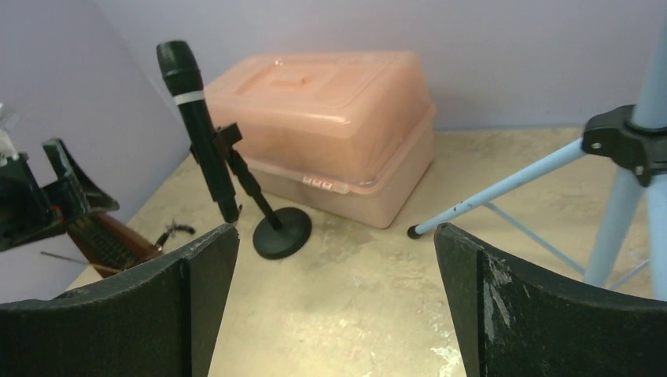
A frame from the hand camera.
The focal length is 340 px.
To bring the tool in line with the stand leg at (626, 190), nudge it right.
The approach-axis offset between the TCP and the stand leg at (626, 190) is 6.8 centimetres.
